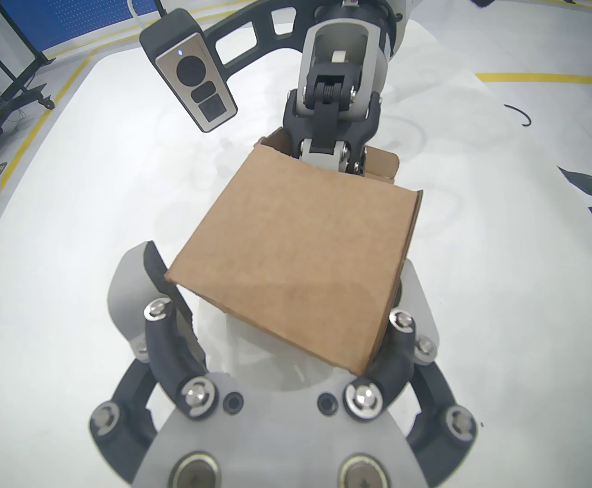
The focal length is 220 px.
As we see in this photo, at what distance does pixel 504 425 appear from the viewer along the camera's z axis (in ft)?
0.364

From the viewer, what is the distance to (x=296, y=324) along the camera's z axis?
0.246 feet

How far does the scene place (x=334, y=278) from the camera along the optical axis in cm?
8.2

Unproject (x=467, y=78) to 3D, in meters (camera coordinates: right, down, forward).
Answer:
(0.246, -0.226, 0.271)

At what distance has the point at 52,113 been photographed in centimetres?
156.2

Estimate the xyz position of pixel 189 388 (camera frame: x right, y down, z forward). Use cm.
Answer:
(-2.5, 3.8, 5.9)

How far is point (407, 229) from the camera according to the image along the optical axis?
90 mm

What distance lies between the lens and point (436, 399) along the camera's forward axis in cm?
6.7

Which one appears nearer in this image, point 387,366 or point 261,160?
point 387,366

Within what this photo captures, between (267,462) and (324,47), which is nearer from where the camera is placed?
(267,462)

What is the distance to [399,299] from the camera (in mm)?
87

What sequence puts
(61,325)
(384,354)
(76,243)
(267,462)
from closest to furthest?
(267,462), (384,354), (61,325), (76,243)

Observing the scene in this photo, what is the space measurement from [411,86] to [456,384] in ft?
1.066

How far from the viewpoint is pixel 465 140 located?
0.715 ft

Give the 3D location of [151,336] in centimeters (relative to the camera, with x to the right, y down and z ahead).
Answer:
(-4.3, 2.9, 7.2)

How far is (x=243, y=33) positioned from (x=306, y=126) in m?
0.405

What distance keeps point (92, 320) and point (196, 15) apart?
3141mm

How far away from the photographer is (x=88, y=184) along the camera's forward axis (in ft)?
0.747

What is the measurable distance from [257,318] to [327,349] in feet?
0.084

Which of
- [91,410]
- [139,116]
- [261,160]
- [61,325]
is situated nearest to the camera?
[261,160]

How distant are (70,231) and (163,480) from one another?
0.808 feet

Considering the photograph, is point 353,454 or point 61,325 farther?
point 61,325

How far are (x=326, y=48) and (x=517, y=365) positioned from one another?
0.219 meters
